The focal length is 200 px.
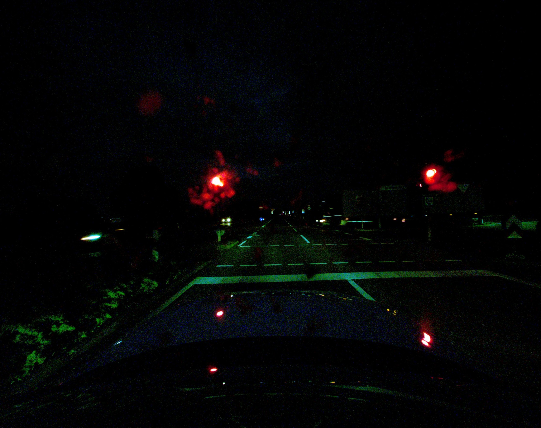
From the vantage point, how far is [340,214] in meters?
21.8

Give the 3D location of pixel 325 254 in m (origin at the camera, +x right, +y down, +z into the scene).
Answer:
(1.88, 1.51, 7.39)

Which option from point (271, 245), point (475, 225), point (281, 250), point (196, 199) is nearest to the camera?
point (281, 250)

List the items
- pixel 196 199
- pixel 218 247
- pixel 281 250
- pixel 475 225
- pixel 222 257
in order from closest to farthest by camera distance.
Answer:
pixel 222 257 → pixel 281 250 → pixel 218 247 → pixel 475 225 → pixel 196 199

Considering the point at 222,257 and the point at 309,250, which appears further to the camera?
the point at 309,250

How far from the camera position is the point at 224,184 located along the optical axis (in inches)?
427

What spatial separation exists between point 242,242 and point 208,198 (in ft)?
9.75

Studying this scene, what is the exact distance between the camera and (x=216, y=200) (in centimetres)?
1092

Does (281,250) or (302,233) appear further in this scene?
(302,233)

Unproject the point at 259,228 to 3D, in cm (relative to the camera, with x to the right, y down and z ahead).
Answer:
(-162, 171, 2270)

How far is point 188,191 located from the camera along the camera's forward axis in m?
35.3

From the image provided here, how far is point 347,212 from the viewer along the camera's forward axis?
2178 centimetres

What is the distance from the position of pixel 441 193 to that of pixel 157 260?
91.1 ft

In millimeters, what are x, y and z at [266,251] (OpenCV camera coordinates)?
(-319, 1565, 8197)

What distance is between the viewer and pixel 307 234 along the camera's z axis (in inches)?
597

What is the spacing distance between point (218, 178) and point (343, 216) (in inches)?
610

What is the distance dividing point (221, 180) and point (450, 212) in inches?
1001

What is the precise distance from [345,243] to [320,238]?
90.2 inches

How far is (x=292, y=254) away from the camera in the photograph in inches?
298

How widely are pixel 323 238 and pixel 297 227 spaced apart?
31.1 feet

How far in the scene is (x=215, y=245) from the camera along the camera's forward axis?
9.71 metres

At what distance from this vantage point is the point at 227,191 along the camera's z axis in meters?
11.0

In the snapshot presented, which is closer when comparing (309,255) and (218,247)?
(309,255)
